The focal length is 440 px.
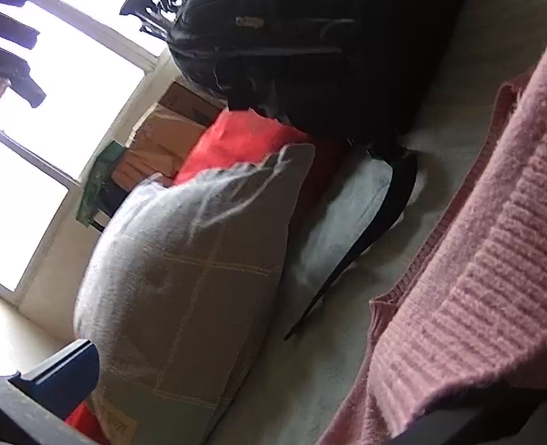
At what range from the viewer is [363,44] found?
0.375m

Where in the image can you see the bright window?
(59, 40)

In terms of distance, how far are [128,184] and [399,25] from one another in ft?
4.727

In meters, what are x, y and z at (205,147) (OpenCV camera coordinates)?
(-0.138, -0.156, 0.890)

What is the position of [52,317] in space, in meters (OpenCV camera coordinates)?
(-1.264, 0.541, 2.250)

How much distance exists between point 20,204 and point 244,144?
200.7cm

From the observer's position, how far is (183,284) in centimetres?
47.8

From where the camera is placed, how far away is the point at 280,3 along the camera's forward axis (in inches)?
16.90

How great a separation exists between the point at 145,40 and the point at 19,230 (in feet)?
4.221

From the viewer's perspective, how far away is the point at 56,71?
7.015 feet

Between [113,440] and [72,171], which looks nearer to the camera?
[113,440]

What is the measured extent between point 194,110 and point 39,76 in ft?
3.769

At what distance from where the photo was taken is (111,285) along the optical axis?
0.588 m

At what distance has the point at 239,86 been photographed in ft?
1.678

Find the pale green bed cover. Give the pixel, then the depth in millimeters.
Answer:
[305,380], 351 millimeters

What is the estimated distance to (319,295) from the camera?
0.406 metres

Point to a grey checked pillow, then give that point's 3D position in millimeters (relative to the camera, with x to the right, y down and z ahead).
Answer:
(187,291), at (-94, 76, 472)

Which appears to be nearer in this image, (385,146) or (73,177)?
(385,146)

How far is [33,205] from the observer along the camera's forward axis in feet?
7.221

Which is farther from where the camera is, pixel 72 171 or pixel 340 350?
pixel 72 171
